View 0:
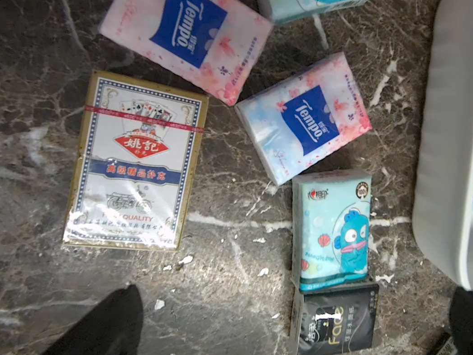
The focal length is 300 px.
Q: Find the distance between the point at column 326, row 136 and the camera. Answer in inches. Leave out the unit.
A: 7.2
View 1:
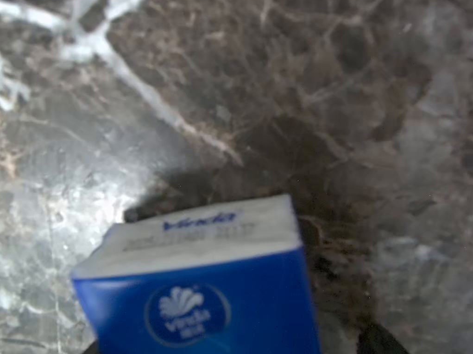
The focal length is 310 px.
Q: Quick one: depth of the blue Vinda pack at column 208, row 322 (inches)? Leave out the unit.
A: 2.7
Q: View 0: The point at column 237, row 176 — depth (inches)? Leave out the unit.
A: 8.3
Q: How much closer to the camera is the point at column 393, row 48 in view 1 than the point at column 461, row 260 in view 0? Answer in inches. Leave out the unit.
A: 4.3
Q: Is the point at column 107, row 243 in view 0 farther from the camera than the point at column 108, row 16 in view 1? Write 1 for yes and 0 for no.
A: 1
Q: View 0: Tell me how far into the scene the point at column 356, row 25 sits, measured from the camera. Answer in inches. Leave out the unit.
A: 7.8
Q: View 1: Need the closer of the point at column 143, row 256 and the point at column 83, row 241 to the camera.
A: point at column 143, row 256
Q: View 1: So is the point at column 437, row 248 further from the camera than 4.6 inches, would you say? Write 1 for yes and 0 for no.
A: 0
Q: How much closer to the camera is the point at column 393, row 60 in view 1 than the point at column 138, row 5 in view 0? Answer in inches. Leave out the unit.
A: 3.3
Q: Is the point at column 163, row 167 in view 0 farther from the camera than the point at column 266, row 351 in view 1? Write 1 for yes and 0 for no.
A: 1
